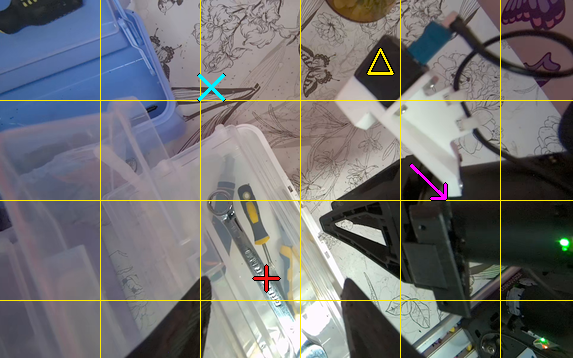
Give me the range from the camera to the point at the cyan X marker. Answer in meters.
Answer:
0.315 meters
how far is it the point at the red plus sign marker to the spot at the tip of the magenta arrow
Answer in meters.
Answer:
0.207 meters
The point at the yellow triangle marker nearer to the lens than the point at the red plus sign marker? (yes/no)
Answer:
Yes
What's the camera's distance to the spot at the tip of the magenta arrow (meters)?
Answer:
0.123 meters
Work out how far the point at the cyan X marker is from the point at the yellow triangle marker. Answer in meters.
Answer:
0.274 meters
